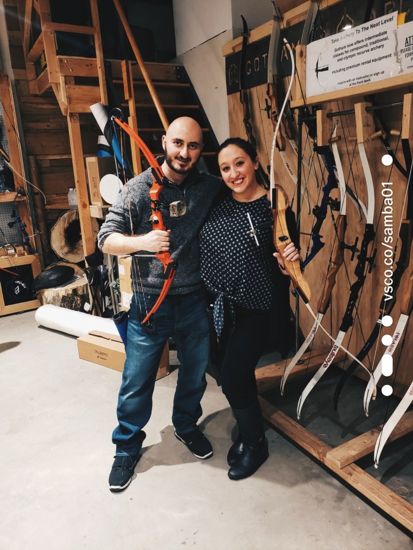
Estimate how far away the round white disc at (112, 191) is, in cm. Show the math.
Opposite edges: (115, 175), (103, 200)
Real size ≈ 21.5 cm
Size in the image = √((115 - 103)² + (200 - 175)²) = 28 px
Focal length ≈ 430 px
Depth = focal length × real size / size in the image = 430 × 21.5 / 28 = 330.2 cm
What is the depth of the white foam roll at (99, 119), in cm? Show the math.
Opposite edges: (90, 105), (104, 134)
Real size ≈ 24.4 cm
Size in the image = √((104 - 90)² + (134 - 105)²) = 32 px
Depth = focal length × real size / size in the image = 430 × 24.4 / 32 = 327.9 cm
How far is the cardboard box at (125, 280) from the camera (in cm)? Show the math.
Opposite edges: (123, 257), (126, 310)
Real size ≈ 36.4 cm
Size in the image = √((126 - 123)² + (310 - 257)²) = 53 px
Depth = focal length × real size / size in the image = 430 × 36.4 / 53 = 295.3 cm
